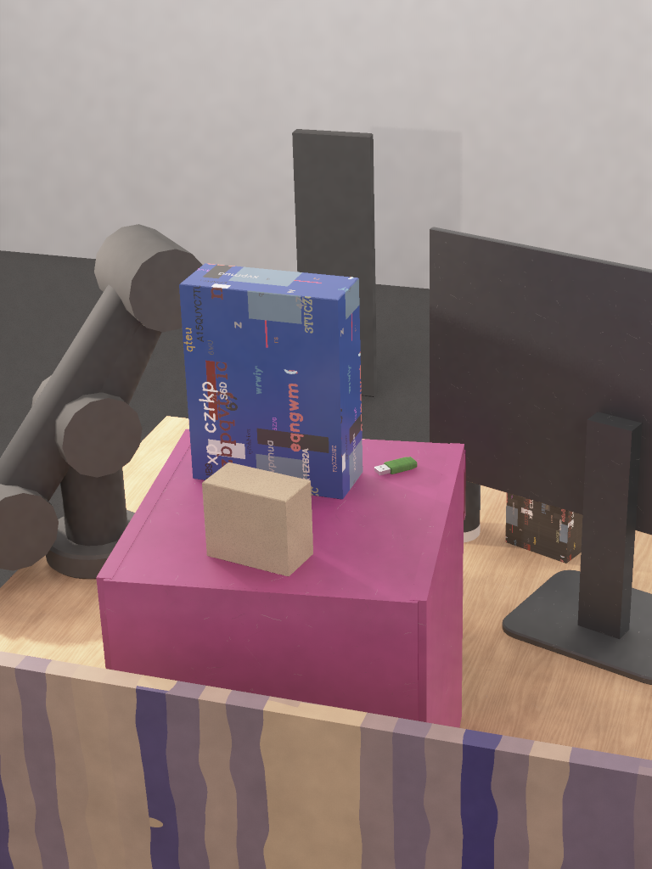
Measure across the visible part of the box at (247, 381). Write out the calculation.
Physical size ≈ 16.6 cm
Edge pixels: (186, 383), (360, 379)
Size in pixels = √((360 − 186)² + (383 − 379)²) = 174 px
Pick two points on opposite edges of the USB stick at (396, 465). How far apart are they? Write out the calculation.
Physical size ≈ 4.2 cm
Edge pixels: (375, 471), (415, 461)
Size in pixels = √((415 − 375)² + (471 − 461)²) = 41 px
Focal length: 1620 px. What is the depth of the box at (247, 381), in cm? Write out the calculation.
Depth = focal length × physical size ÷ size in pixels = 1620 × 16.6 ÷ 174 = 154.6 cm
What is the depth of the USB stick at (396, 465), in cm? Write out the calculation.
Depth = focal length × physical size ÷ size in pixels = 1620 × 4.2 ÷ 41 = 166.0 cm
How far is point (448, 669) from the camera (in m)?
1.605
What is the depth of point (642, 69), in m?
4.819
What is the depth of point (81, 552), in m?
2.070
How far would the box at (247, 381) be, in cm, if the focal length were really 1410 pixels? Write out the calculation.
Depth = focal length × physical size ÷ size in pixels = 1410 × 16.6 ÷ 174 = 134.5 cm
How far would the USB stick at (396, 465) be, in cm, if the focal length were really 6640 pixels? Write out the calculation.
Depth = focal length × physical size ÷ size in pixels = 6640 × 4.2 ÷ 41 = 680.2 cm
